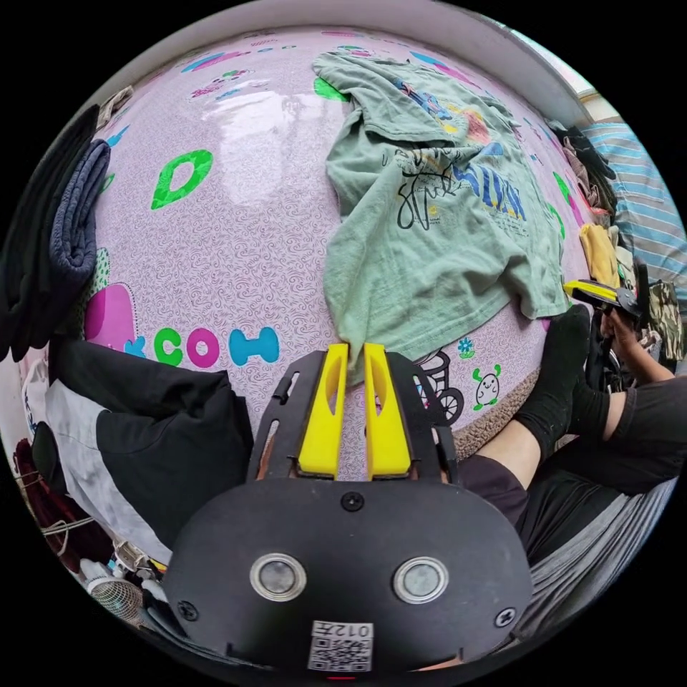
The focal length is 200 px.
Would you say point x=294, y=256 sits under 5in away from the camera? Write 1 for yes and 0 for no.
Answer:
0
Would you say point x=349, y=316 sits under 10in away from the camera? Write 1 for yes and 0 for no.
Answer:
1
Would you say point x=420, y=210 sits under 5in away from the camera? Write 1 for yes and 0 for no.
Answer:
0
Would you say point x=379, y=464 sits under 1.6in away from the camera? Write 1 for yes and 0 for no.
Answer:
0
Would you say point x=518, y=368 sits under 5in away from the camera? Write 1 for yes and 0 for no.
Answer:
0
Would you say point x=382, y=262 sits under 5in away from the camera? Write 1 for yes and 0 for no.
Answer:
0
